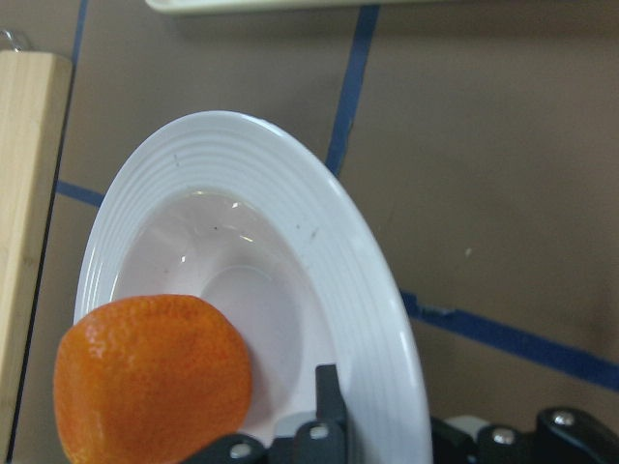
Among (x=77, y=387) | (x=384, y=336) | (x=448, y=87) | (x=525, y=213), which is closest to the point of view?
(x=384, y=336)

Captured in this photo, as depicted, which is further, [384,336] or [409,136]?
[409,136]

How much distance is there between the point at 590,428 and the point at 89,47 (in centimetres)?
40.9

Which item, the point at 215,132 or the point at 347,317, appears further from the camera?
the point at 215,132

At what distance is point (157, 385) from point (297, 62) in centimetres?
19.0

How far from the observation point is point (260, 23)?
0.280m

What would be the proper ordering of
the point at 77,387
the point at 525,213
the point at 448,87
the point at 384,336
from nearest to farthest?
the point at 384,336, the point at 77,387, the point at 525,213, the point at 448,87

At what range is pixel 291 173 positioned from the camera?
0.140 m

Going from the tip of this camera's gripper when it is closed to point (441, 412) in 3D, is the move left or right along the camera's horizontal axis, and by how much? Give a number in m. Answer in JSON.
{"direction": "right", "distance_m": 0.048}

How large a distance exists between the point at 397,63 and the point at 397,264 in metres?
0.103

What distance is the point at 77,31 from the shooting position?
37.2 centimetres

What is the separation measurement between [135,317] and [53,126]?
10.60 inches

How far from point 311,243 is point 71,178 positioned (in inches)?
12.24

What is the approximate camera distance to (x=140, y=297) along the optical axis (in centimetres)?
19.4

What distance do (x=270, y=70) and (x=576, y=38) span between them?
0.164 m

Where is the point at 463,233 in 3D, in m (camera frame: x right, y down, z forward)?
(0.069, 0.002, 0.207)

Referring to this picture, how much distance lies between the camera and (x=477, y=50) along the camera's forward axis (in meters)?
0.208

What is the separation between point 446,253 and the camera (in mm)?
211

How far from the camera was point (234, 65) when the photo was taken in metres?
0.290

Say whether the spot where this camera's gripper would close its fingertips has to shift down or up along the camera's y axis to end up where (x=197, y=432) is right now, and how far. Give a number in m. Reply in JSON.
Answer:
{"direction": "down", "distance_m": 0.021}

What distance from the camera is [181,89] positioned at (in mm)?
313

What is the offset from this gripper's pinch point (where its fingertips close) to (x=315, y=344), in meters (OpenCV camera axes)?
(-0.011, -0.015, 0.014)

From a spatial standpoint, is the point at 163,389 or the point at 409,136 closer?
the point at 163,389

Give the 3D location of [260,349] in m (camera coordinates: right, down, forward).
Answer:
(-0.024, 0.053, 0.197)

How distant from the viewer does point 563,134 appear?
187 millimetres

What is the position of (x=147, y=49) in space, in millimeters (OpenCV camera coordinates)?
(-124, -133, 330)

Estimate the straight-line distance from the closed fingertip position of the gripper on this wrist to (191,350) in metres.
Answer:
0.067
